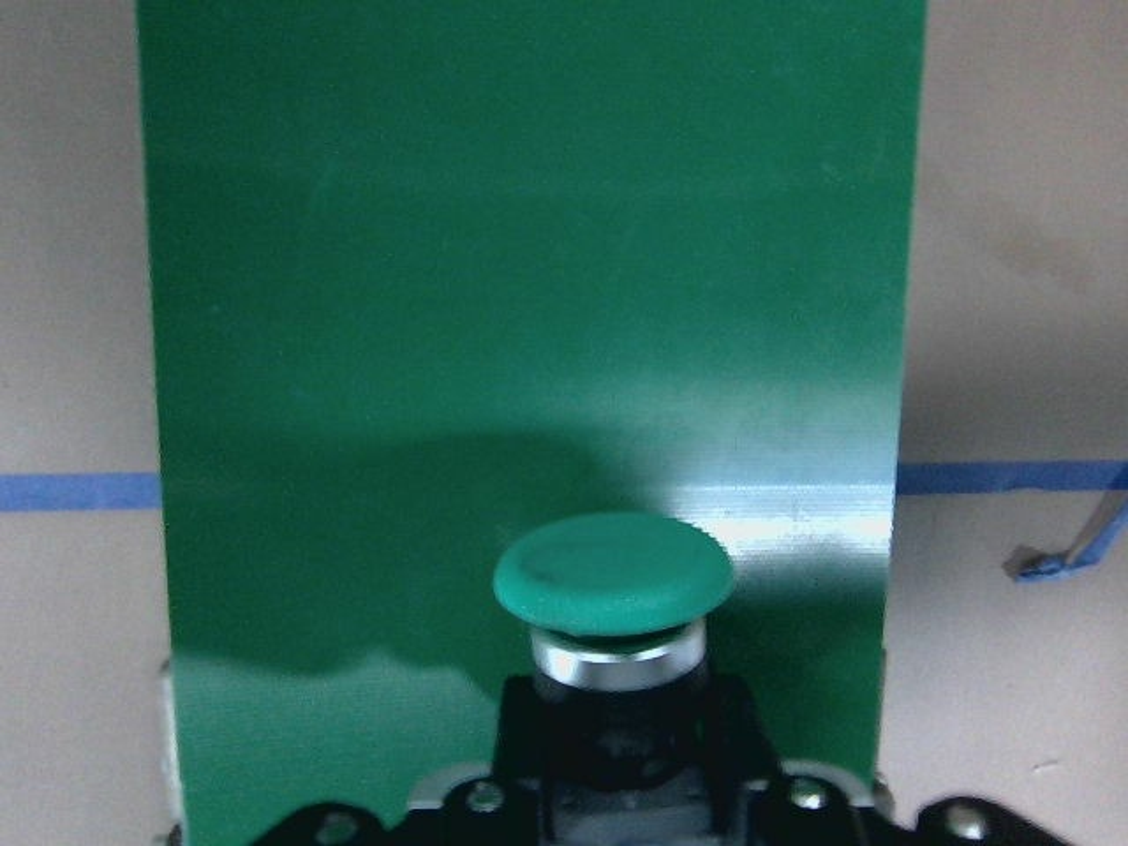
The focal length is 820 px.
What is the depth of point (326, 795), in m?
0.17
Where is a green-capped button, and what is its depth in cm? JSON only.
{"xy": [624, 573], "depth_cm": 13.8}
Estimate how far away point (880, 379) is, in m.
0.17
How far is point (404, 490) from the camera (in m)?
0.16
